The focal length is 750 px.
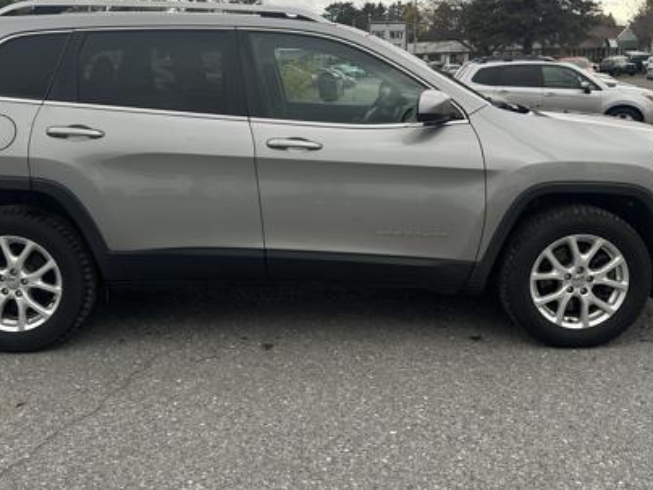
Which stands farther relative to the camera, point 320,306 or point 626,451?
point 320,306

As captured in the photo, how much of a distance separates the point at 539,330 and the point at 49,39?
298cm

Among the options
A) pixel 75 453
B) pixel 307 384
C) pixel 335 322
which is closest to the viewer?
pixel 75 453

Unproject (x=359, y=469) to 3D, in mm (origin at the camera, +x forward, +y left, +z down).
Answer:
(2885, -126, 852)

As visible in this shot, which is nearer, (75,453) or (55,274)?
(75,453)

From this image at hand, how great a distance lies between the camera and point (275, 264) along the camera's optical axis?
386 centimetres

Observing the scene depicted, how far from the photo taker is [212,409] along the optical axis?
3.35m

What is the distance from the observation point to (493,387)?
3.56 meters

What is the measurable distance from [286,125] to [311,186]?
1.10ft

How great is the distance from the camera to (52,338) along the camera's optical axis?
3937 millimetres

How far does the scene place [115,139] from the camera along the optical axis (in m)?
3.71

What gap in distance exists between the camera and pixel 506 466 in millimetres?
2907

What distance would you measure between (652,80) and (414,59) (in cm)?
5383

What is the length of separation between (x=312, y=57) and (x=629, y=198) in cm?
181

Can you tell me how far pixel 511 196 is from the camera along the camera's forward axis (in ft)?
12.4

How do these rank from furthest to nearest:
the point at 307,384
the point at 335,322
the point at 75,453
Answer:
the point at 335,322, the point at 307,384, the point at 75,453

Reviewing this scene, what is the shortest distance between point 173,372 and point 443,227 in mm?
1532

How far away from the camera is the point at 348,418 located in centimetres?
328

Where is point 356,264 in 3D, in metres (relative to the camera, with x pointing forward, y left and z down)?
(3.85, -0.15, 0.10)

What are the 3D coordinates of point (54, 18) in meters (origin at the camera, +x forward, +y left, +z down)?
(3.91, 1.44, -1.20)

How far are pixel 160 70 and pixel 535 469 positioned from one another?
2.58 m

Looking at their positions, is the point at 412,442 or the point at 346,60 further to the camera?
the point at 346,60

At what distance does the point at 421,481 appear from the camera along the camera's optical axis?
9.24 ft
